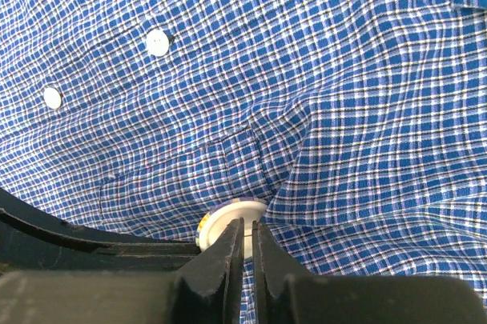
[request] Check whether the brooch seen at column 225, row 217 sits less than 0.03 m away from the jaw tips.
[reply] Yep
